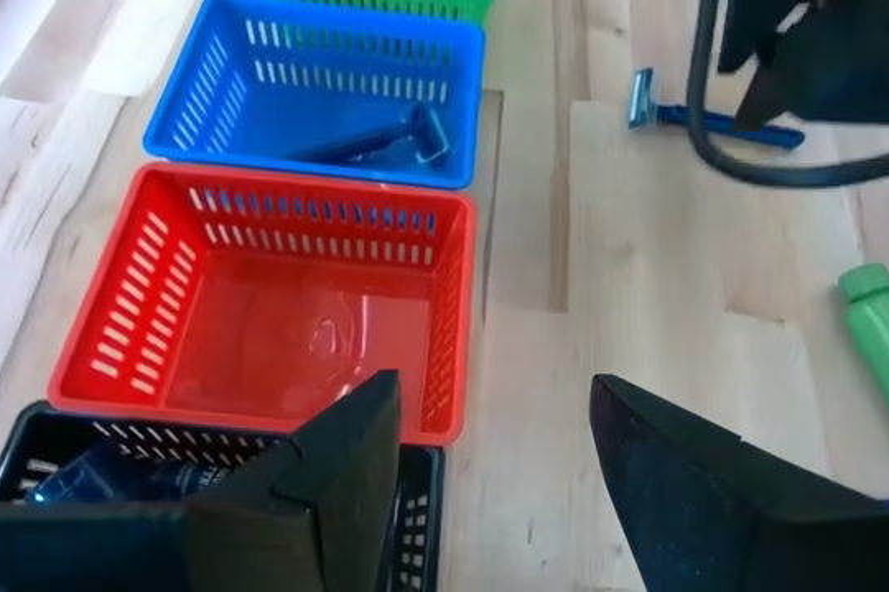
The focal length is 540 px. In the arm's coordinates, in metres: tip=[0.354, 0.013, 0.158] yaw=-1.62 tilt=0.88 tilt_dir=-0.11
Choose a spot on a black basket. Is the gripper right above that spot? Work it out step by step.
Black basket: at (30, 434)
Where the gripper would land: (447, 513)
Offset right in the picture ≈ -0.155 m
Offset up in the picture ≈ 0.015 m
Picture right, in the arm's axes = (cos(yaw), sin(yaw)) = (cos(-1.62), sin(-1.62)) = (-0.049, -0.999)
Picture up, in the arm's axes = (-sin(yaw), cos(yaw)) = (0.999, -0.049)
Move = offset right · picture right + offset up · picture up = -0.155 · (-0.049, -0.999) + 0.015 · (0.999, -0.049) = (0.023, 0.154) m
New position = tip + move = (0.354, 0.013) + (0.023, 0.154) = (0.377, 0.167) m
Length of the move = √(0.023² + 0.154²) = 0.156 m
Lined up (within 0.02 m)? 0.156 ≥ 0.02, so no
